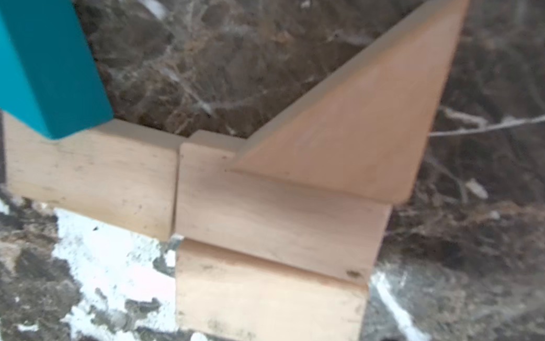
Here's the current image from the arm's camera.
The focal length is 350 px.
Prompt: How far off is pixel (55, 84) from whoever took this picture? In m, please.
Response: 0.090 m

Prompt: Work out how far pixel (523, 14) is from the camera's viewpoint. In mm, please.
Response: 91 mm

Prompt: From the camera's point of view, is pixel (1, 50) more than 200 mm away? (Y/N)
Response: N

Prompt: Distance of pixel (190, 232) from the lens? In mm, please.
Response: 109 mm

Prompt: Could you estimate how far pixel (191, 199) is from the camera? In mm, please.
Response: 104 mm

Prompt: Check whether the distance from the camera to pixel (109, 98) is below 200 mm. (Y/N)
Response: Y

